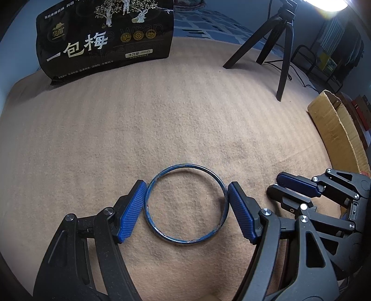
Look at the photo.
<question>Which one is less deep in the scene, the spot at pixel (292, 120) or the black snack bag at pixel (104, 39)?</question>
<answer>The black snack bag at pixel (104, 39).</answer>
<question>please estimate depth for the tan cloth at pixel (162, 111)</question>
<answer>15.8 cm.</answer>
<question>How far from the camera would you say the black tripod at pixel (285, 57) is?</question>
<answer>16.9 cm.</answer>
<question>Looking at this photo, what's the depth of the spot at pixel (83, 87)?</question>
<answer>16.4 cm.</answer>
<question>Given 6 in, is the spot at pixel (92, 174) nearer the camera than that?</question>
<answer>Yes.</answer>
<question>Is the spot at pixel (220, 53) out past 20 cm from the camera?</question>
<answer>Yes.</answer>
